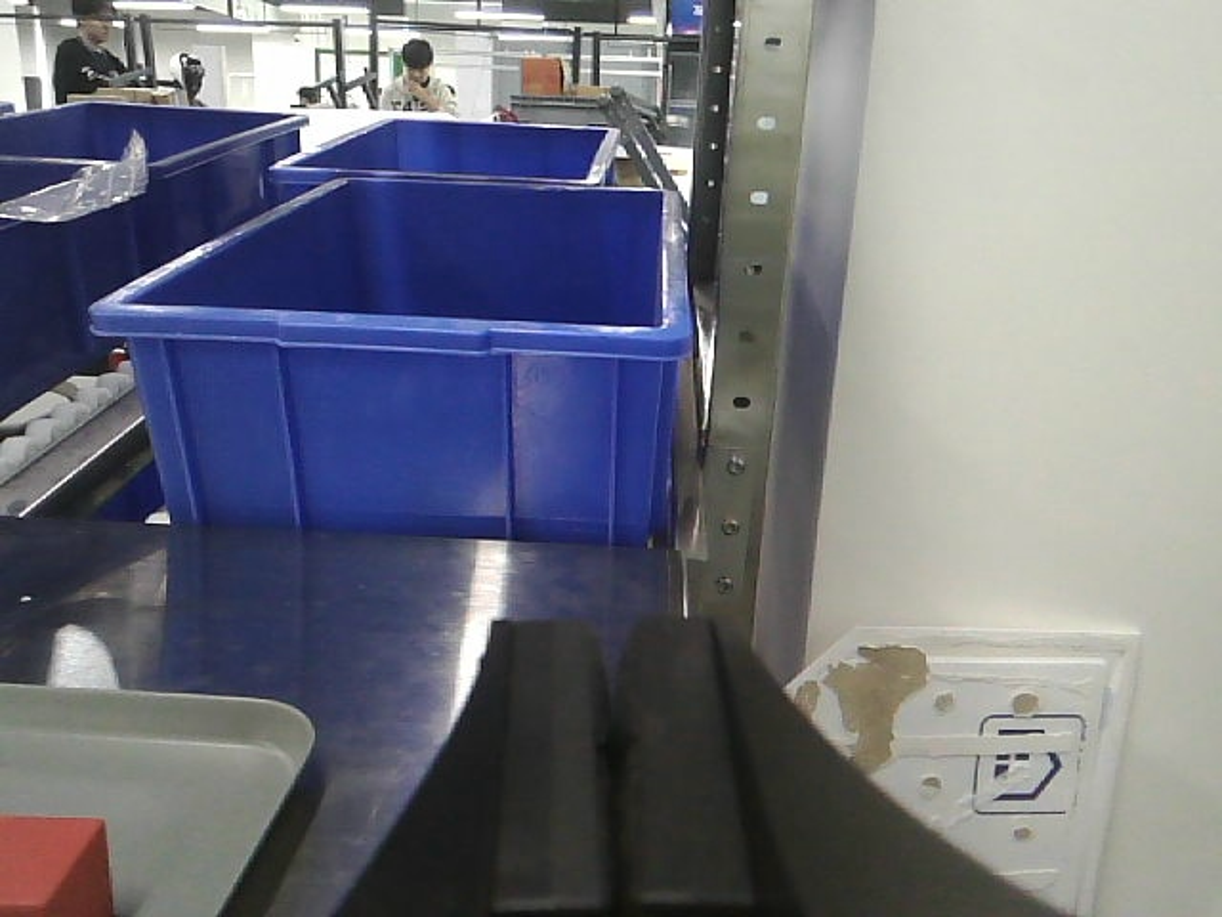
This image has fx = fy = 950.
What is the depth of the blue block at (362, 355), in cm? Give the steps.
Real size: about 31.7 cm
Edge pixels: (131, 345), (676, 369)
Size in the image = sqrt((676 - 131)^2 + (369 - 345)^2) = 546 px
Distance = focal length * real size / size in the image = 950 * 31.7 / 546 = 55.2 cm
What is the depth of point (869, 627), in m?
0.819
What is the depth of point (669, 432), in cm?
58.1
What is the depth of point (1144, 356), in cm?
75.4
